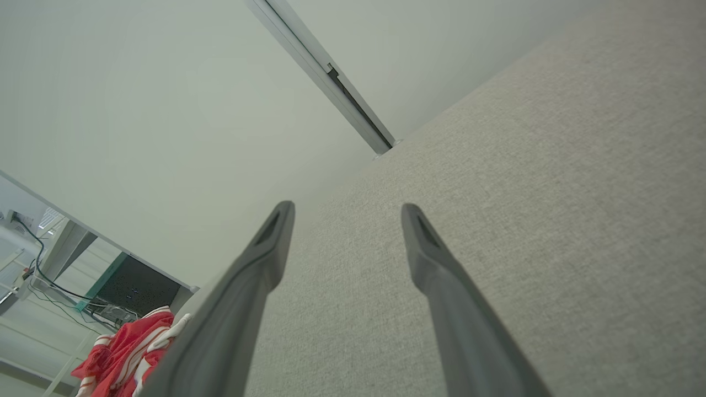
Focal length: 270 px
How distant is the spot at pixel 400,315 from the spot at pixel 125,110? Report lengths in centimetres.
about 85.7 centimetres

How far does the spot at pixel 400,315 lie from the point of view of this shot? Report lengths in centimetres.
about 20.4 centimetres

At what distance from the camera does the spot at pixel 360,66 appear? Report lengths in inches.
about 24.2 inches

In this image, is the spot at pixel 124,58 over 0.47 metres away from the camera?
yes

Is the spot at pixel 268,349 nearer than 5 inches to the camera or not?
no

